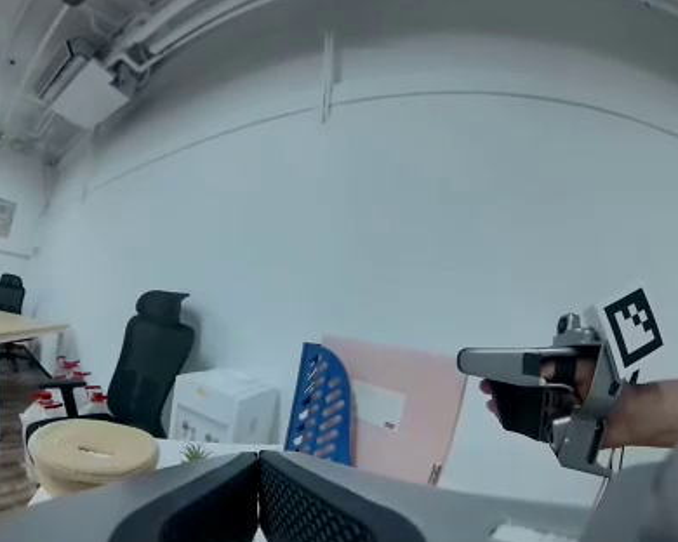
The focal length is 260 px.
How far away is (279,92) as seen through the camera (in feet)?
4.519

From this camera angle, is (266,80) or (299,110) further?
(266,80)

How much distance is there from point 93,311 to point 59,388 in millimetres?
1061

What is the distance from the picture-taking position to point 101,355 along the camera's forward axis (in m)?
1.379

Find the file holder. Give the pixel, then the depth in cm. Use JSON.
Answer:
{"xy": [317, 400], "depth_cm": 42.2}

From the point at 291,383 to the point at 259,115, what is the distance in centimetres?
141.7

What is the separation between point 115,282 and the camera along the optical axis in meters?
1.478

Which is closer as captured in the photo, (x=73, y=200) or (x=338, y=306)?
(x=338, y=306)

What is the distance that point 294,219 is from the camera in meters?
1.155

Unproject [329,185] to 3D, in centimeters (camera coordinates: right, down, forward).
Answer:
(-3.2, -37.1, 114.7)

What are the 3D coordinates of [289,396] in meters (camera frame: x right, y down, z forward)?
(-0.182, 0.509, 0.975)

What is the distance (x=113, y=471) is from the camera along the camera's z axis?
214 millimetres

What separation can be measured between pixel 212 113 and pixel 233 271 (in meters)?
1.159

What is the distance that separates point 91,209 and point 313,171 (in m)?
2.360

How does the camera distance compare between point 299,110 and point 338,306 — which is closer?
point 338,306

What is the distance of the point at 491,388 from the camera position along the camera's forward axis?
23.5cm

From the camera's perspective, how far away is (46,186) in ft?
8.289

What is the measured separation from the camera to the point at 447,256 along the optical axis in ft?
3.158

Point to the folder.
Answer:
(393, 410)
